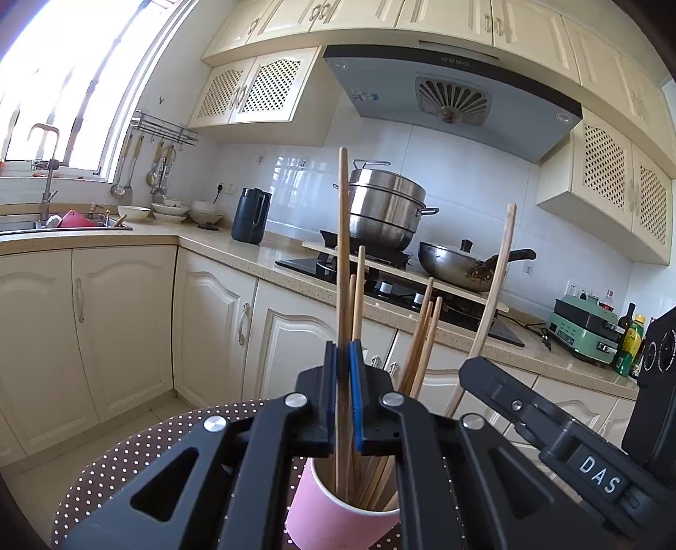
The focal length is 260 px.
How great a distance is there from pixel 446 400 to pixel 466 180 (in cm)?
91.9

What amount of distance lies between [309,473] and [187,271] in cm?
88.5

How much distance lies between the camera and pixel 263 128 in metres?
1.050

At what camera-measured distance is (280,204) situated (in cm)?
133.9

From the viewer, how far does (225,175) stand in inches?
55.96

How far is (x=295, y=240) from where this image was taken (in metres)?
1.298

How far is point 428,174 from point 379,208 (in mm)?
469

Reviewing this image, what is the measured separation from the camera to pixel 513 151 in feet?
2.876

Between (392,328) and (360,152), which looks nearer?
(392,328)

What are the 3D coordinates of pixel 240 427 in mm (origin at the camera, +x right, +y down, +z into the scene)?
(-33, 47, 71)

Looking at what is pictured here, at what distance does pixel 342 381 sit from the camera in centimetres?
11.9

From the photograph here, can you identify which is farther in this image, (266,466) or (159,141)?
(159,141)

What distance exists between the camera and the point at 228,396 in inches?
32.60

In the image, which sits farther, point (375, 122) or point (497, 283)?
point (375, 122)

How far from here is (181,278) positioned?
830 millimetres

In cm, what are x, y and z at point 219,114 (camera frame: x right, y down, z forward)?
(-62.0, -86.6, 103.0)

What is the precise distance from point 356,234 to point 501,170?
2.560ft

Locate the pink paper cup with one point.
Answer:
[338, 513]
